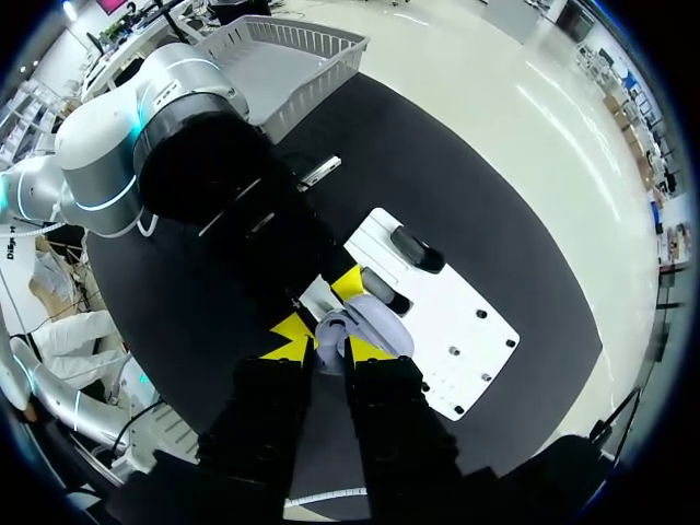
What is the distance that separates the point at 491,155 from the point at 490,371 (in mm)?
328

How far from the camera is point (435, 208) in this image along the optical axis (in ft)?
0.91

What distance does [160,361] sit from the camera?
0.890 feet

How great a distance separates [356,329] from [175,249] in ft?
1.01

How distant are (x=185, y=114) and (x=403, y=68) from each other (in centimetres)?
41.9

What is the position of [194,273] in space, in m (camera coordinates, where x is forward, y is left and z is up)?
(0.283, 0.202, -0.026)

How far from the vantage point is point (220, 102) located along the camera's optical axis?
3.14 inches

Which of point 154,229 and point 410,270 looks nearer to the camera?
point 410,270

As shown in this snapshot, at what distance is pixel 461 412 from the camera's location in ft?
0.78

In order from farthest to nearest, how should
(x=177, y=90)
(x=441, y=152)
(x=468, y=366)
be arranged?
(x=441, y=152)
(x=468, y=366)
(x=177, y=90)

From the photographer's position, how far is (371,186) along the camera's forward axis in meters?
0.28

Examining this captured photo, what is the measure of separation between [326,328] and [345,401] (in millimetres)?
199

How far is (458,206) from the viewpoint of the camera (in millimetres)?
276

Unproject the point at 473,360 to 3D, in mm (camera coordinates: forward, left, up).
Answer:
(249, -183, -141)

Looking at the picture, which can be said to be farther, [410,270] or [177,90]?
[410,270]

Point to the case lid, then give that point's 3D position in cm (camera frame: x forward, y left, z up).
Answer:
(378, 319), at (10.9, -2.1, -3.1)

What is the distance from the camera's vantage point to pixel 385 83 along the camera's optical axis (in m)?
0.30

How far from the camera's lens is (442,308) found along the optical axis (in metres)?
0.26

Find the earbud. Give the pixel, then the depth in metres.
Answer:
[329,336], 0.124 metres
